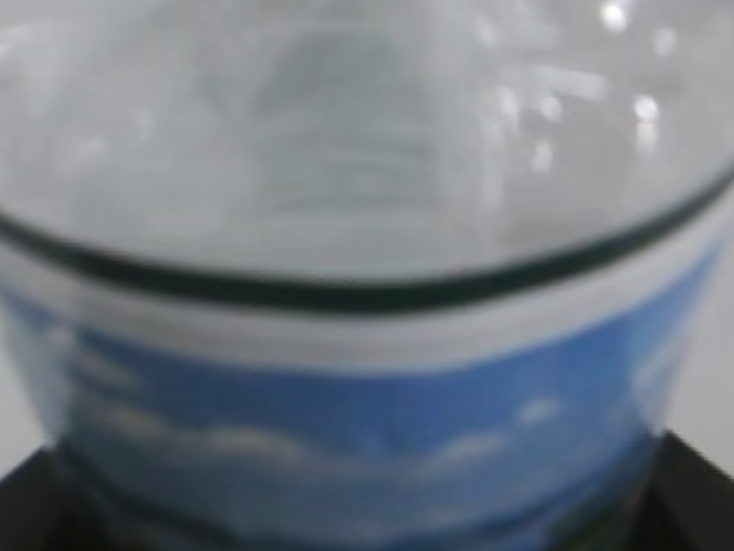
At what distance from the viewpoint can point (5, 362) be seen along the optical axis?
39.4 centimetres

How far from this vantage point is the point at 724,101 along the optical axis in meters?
0.35

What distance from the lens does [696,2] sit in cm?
35.7

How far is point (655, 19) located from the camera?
1.180 ft

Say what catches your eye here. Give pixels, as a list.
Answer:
- bottle (358, 360)

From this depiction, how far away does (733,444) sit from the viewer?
356 millimetres

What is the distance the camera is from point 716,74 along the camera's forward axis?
35.4 cm

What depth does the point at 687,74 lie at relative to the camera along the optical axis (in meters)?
0.36

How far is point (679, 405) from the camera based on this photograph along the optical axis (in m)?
0.35
